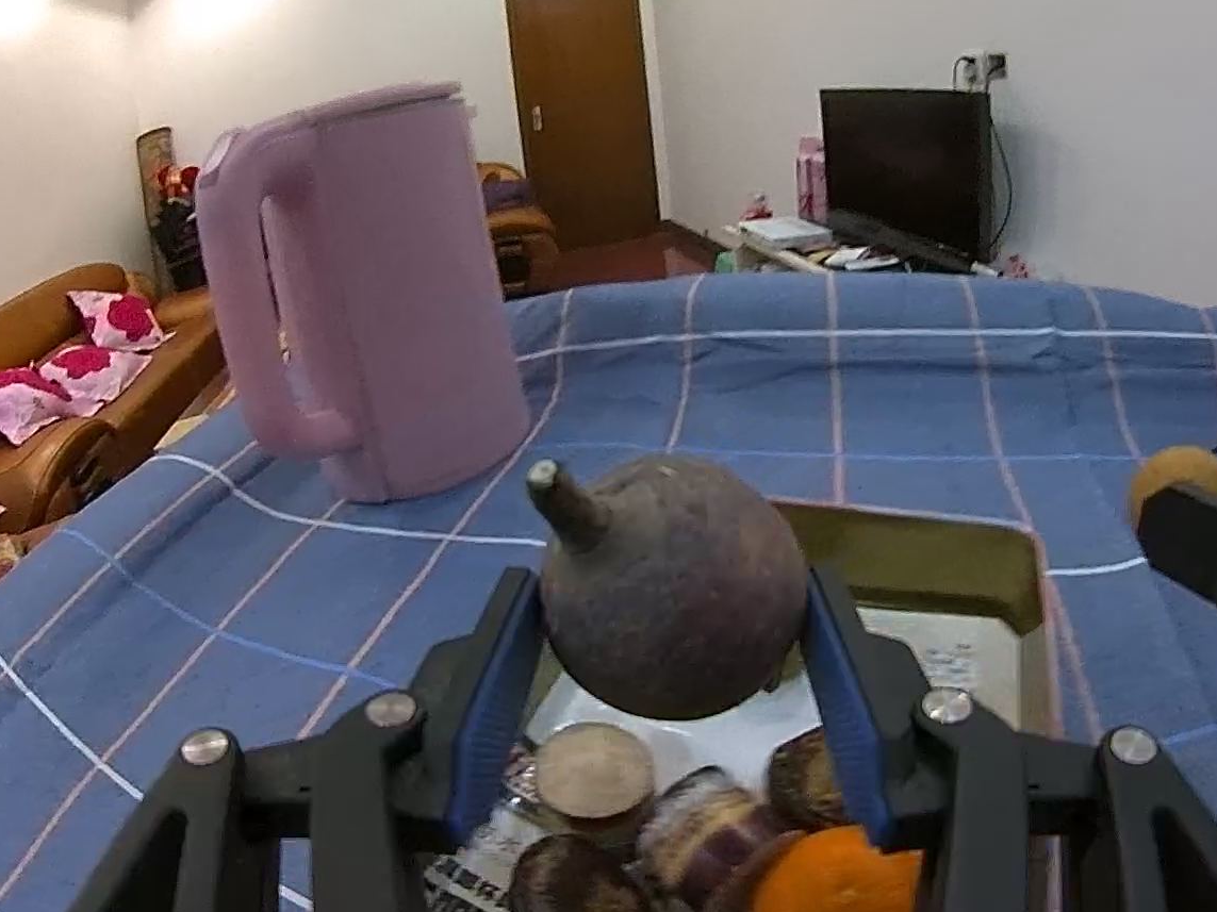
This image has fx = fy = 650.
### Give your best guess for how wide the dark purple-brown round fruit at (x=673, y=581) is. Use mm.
44 mm

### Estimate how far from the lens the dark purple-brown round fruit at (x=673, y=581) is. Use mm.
95 mm

